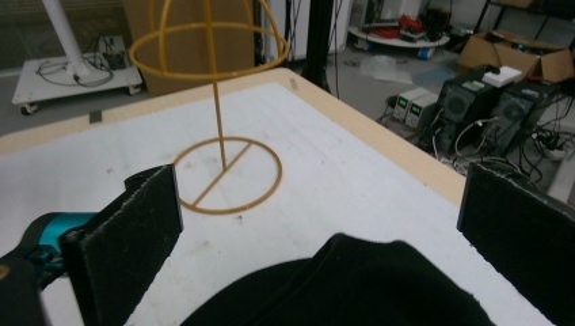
Operator: Could you tell me how far apart the stand seen at (217, 102) and the point at (201, 277) really are?
Robot: About 0.192 m.
Operator: Give me the depth of the point at (126, 234).
Robot: Looks like 0.066 m.
Operator: Measured from the camera, is the point at (201, 277) farther than the stand seen at (217, 102)? Write 1 for yes and 0 for no.
Robot: 0
Operator: Depth of the point at (172, 186) from the viewer?
Robot: 0.088 m, roughly.
Operator: Looking at this photo, what's the depth of the point at (27, 49)?
Robot: Approximately 2.086 m.
